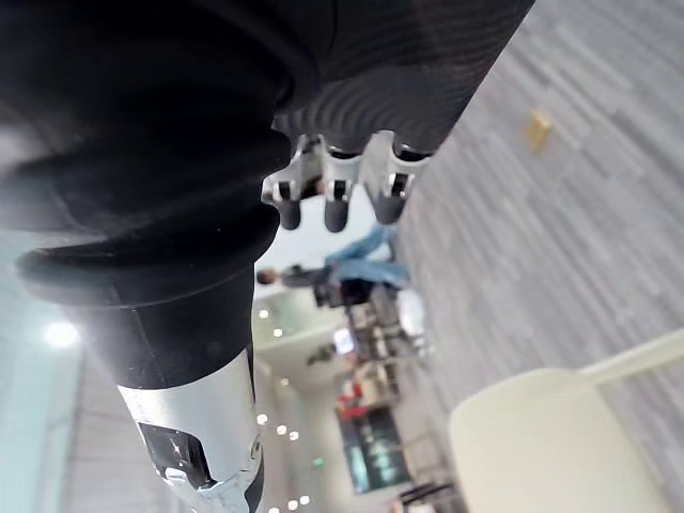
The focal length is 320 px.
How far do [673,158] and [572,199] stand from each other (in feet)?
1.201

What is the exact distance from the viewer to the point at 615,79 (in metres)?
0.828

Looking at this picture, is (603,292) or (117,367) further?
(603,292)

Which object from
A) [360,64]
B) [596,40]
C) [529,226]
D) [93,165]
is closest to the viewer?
[93,165]

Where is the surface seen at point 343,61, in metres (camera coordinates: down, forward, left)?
(-0.038, 0.059, -0.002)

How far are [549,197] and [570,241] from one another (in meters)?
0.181

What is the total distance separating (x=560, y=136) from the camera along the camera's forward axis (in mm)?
1080

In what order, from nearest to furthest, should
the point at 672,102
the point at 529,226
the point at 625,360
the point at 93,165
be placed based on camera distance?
the point at 93,165, the point at 625,360, the point at 672,102, the point at 529,226

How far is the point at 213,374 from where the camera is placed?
75 millimetres

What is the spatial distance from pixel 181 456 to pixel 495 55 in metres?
0.119

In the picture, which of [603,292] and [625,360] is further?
[603,292]

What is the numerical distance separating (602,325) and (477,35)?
144.8cm

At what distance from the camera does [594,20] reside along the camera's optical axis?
830mm

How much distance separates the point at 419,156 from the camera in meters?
0.123

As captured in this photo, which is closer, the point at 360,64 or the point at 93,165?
the point at 93,165

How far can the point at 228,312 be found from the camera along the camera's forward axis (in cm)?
7.2

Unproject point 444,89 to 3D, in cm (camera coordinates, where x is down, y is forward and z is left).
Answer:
(-4.4, 7.9, -2.8)

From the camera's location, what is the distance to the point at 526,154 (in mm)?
1278

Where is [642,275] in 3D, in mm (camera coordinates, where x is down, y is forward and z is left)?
(17, 919, -901)

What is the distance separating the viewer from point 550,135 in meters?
1.123

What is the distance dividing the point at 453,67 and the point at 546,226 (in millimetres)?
1473

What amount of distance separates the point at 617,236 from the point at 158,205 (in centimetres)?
128.5

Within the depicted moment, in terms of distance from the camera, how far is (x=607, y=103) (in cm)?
87.0
